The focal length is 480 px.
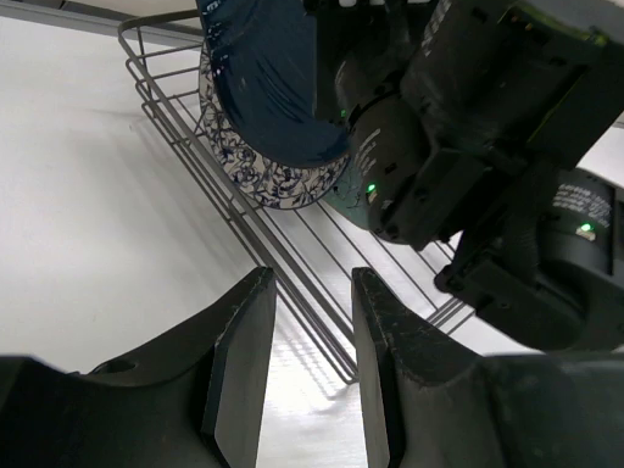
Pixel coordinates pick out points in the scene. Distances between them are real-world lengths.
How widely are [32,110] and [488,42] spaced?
0.493 metres

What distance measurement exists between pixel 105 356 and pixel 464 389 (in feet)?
1.295

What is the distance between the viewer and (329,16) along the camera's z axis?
0.235 metres

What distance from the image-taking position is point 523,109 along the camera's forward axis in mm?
162

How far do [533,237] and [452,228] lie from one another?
0.121 ft

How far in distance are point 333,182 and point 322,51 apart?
17.1 cm

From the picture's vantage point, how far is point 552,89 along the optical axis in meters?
0.155

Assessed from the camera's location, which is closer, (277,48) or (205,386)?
(205,386)

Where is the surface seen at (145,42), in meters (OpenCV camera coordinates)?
(-0.210, -0.243, 0.602)

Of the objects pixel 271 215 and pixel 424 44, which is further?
pixel 271 215

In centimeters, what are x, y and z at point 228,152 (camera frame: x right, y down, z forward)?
(-8.6, -8.4, 49.3)

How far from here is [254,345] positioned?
0.116 m

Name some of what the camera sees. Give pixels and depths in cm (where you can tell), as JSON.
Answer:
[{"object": "white-and-blue floral plate", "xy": [265, 172], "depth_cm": 47.0}, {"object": "rack", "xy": [167, 87]}]

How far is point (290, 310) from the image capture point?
456 mm

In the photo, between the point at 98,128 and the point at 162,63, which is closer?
the point at 98,128

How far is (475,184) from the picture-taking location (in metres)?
0.190

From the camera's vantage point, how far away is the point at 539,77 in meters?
0.151

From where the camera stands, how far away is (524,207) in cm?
18.2
